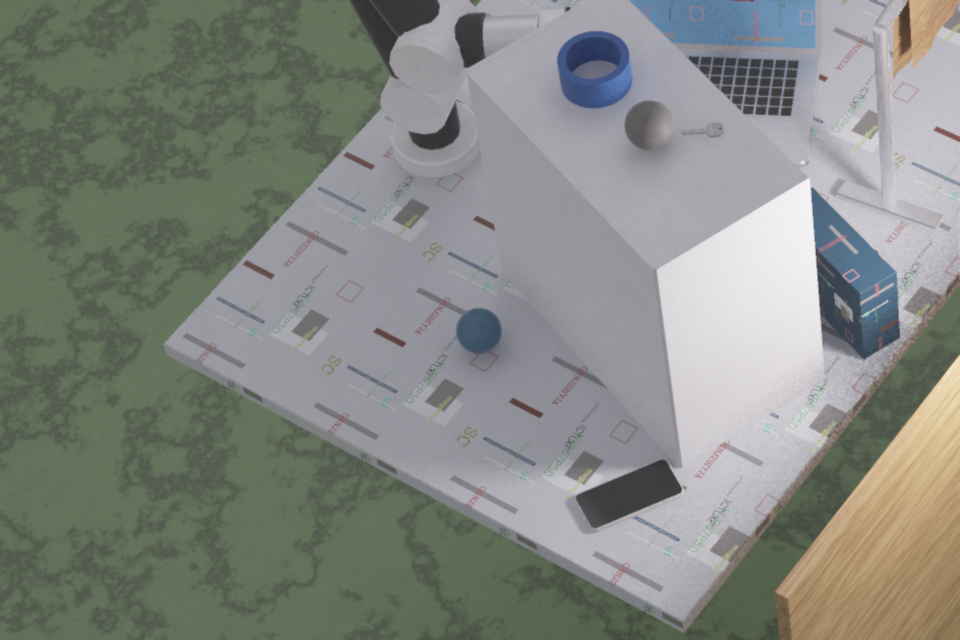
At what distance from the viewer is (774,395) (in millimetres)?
5148

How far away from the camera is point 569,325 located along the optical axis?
5236 mm

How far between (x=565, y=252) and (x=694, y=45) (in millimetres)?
649

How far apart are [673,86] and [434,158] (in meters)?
0.615

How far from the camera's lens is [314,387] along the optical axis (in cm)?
529.9

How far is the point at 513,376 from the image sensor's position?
5268mm

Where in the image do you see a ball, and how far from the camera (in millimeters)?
(649, 125), 4868 millimeters

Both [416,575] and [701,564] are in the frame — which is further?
[416,575]

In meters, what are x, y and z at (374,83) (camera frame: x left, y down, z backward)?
(0.190, -0.426, -6.611)

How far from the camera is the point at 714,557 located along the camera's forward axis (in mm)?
5032

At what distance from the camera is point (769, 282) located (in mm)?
4958

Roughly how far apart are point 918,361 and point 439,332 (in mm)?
1083

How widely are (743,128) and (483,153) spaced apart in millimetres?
427

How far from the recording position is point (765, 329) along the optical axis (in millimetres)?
5027

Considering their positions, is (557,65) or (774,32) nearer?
(557,65)

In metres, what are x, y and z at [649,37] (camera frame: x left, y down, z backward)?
(-0.233, -0.388, -5.044)

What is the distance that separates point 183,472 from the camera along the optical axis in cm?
611.9

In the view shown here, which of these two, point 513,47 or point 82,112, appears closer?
point 513,47

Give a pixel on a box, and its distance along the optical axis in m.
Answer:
(853, 283), 5.106 m
